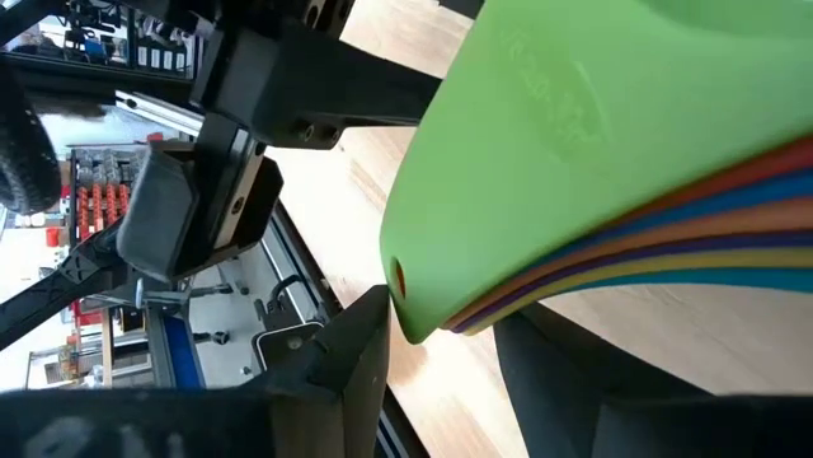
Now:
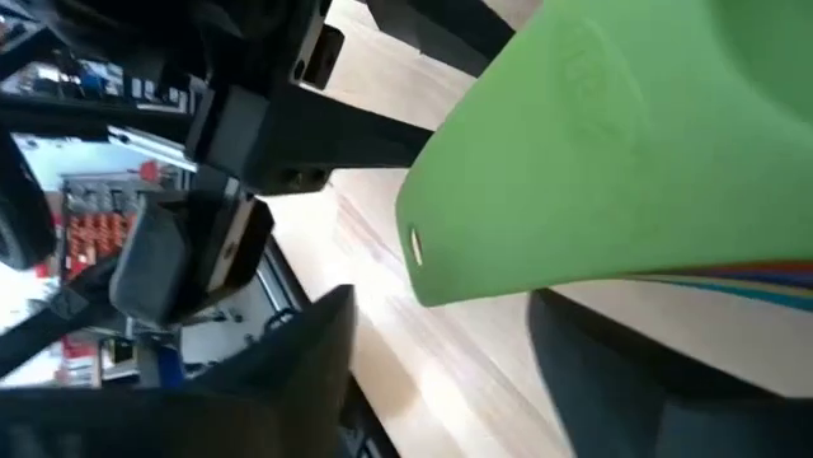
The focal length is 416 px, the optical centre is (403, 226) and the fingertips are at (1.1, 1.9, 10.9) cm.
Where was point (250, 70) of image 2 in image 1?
[259, 9]
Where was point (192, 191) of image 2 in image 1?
[199, 143]
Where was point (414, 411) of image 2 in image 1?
[426, 378]
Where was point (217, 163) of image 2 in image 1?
[226, 111]
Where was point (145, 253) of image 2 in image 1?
[152, 203]
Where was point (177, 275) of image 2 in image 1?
[184, 227]
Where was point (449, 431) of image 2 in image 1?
[461, 398]
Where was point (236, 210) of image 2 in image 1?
[245, 165]
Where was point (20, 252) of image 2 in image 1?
[24, 194]
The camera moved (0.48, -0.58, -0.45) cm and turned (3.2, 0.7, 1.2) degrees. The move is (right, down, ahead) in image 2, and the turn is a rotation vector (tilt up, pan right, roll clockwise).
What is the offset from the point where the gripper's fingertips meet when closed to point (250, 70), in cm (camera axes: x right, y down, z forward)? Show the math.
In image 1: (259, 9)
Lens distortion: small
Corrected for the turn = (259, 9) rotated by (-3.2, -0.7, -1.2) degrees = (253, 40)
Disparity in y = 40 - 70 = -30 px
Pixels from centre = 40 - 226 = -186 px
Depth = (focal length * move down - pixels from centre * move ahead) / disparity = (416 * (-0.58) - (-186) * (-0.45)) / (-30) = (-241.28 - 83.7) / (-30) = -324.98 / (-30) = 10.8 cm
Right of the camera = (x - centre x) * depth / focal length = (250 - 403) * 10.8 / 416 = -4.0 cm
Down from the camera = (y - centre y) * depth / focal length = (70 - 226) * 10.8 / 416 = -4.1 cm
From the fingertips = (right, down, depth) - fingertips = (-4.0, -4.1, 10.8) - (1.1, 1.9, 10.9) = (-5.1, -6.0, -0.1) cm
Would closing now pinch that exact spot? no
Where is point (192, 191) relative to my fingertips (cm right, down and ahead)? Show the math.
In image 1: (199, 143)
Lens distortion: small
Corrected for the turn = (199, 143) rotated by (-3.2, -0.7, -1.2) degrees = (193, 171)
Disparity in y = 171 - 191 = -20 px
Pixels from centre = 171 - 226 = -55 px
Depth = (focal length * move down - pixels from centre * move ahead) / disparity = (416 * (-0.58) - (-55) * (-0.45)) / (-20) = (-241.28 - 24.75) / (-20) = -266.03 / (-20) = 13.3 cm
Right of the camera = (x - centre x) * depth / focal length = (192 - 403) * 13.3 / 416 = -6.7 cm
Down from the camera = (y - centre y) * depth / focal length = (191 - 226) * 13.3 / 416 = -1.1 cm
From the fingertips = (right, down, depth) - fingertips = (-6.7, -1.1, 13.3) - (1.1, 1.9, 10.9) = (-7.8, -3.0, 2.4) cm
Would closing now pinch that exact spot? no
